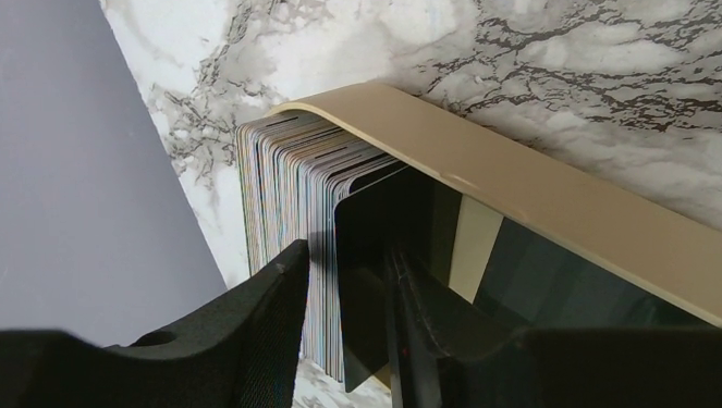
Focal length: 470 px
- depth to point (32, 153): 32.8 cm.
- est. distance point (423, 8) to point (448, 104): 3.4 cm.
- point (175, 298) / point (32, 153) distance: 14.7 cm.
